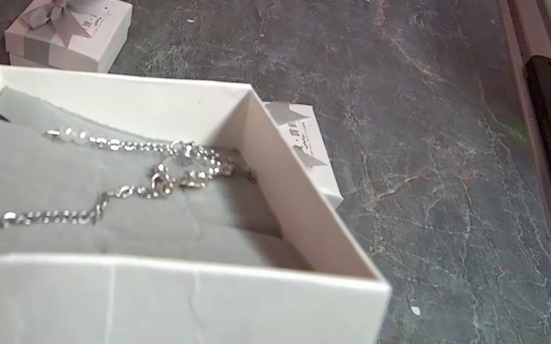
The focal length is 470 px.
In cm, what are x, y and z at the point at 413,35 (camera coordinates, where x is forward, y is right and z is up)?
(49.4, 12.4, 12.4)

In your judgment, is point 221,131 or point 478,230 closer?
point 221,131

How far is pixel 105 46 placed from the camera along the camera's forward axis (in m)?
0.31

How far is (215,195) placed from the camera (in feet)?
0.39

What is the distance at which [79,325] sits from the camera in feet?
0.21

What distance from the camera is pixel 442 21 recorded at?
0.52 meters

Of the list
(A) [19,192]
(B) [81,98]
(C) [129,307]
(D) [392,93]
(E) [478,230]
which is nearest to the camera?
(C) [129,307]

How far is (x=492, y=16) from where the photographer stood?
1.818ft

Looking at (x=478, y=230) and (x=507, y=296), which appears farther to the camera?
(x=478, y=230)

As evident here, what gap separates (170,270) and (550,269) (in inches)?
13.43

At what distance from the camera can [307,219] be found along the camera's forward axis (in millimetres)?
103

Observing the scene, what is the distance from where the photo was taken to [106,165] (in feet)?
0.36

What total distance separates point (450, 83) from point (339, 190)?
17.1cm

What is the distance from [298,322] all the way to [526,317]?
0.958 ft

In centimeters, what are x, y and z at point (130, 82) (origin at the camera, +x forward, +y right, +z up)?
(12.0, -3.7, 2.1)

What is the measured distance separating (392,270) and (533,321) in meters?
0.07

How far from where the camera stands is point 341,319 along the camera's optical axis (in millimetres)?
77

